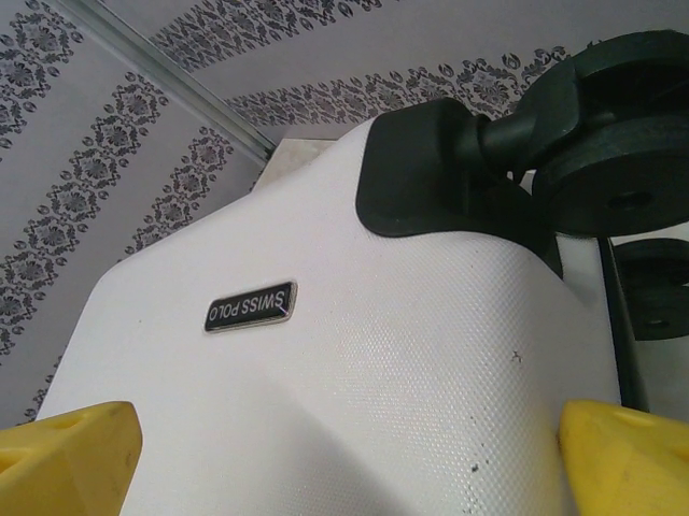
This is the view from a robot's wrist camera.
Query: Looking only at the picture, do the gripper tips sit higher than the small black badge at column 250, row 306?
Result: No
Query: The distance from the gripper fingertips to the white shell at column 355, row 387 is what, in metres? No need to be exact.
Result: 0.02 m
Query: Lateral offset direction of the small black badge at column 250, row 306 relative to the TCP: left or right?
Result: Left
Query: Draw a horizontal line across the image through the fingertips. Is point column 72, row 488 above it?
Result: No
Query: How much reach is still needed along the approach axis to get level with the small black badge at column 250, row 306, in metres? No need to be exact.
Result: 0.07 m
